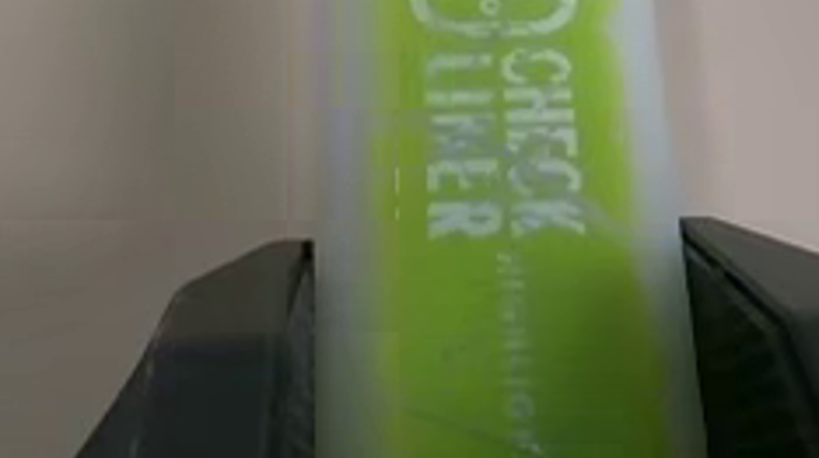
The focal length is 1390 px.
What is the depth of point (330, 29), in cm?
9.4
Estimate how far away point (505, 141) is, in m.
0.087
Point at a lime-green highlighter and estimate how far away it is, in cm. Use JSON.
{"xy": [491, 235], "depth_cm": 8.4}
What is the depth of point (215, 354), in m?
0.072
